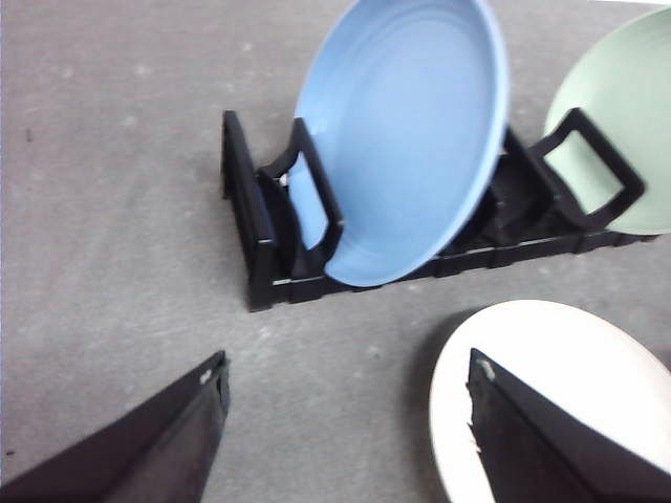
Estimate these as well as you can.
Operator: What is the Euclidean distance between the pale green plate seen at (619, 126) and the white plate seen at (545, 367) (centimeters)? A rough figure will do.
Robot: 25 cm
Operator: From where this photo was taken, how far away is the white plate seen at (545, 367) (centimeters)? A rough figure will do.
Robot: 36 cm
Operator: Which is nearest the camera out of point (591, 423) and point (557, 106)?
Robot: point (591, 423)
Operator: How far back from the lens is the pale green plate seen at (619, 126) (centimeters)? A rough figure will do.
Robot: 46 cm
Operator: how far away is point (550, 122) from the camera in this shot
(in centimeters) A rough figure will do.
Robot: 49 cm
